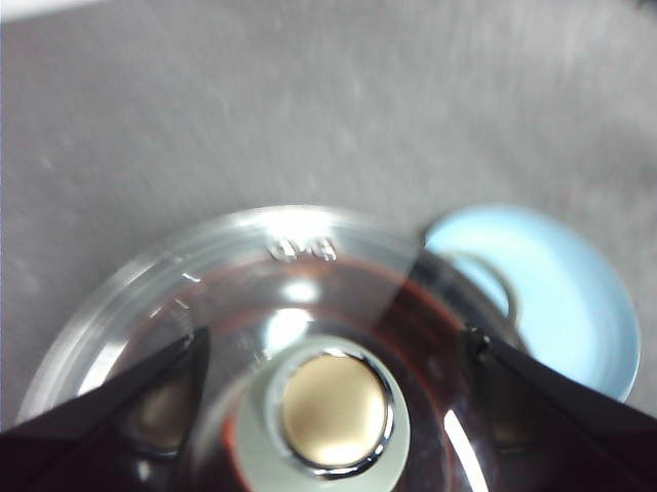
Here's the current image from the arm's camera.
Q1. Does the knob measure less than 0.051 m from side to side? Reply YES or NO.
A1. YES

Q2. Range to the knob? Measure in metres.
A2. 0.159 m

